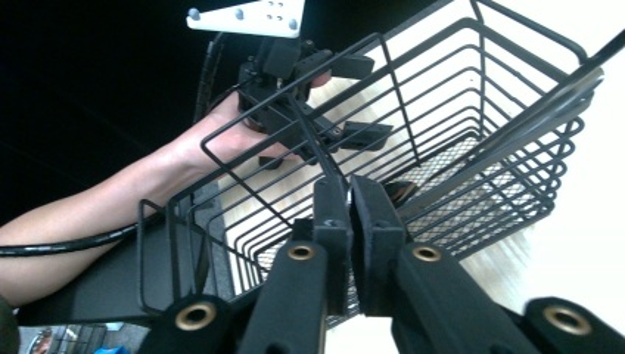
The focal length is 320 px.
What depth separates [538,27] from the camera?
4.95 inches

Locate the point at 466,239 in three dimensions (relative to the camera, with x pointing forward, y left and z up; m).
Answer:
(0.206, -0.100, -0.041)

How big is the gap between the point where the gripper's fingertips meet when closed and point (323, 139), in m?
0.144

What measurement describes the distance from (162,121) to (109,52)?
320 mm

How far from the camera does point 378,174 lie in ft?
0.972

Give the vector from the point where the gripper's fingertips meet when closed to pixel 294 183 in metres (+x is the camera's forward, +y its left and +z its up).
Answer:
(0.215, 0.027, 0.000)

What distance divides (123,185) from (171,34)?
0.835 m

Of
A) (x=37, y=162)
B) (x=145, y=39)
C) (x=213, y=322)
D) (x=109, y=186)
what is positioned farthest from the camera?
(x=37, y=162)

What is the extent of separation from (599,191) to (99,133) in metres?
1.382

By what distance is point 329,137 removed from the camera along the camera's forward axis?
0.253 metres

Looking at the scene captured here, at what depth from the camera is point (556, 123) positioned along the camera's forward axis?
0.401ft

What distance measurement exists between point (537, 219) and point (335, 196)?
16.5 cm

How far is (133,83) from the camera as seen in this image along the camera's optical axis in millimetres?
1067

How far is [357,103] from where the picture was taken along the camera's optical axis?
354mm

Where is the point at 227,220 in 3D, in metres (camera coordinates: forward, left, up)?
(0.345, 0.091, -0.047)

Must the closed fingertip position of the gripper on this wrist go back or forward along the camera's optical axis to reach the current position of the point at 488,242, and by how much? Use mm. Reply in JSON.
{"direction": "forward", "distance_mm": 87}

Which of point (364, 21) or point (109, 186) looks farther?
point (364, 21)

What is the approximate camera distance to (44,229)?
0.306 meters

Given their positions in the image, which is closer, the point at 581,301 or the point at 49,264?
the point at 581,301

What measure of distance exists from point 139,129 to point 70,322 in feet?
3.480

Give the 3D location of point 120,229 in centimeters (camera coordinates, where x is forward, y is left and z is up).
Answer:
(31.4, 18.9, -5.2)

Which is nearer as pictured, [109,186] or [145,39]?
[109,186]

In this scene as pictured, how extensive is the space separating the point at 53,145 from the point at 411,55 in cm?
128.4

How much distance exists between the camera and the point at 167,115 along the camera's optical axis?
121.8 cm

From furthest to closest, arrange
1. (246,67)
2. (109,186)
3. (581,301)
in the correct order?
(109,186), (246,67), (581,301)

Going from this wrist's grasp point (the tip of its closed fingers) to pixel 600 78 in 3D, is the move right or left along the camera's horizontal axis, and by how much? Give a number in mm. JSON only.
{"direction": "right", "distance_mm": 91}

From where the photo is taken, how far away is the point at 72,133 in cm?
112.0
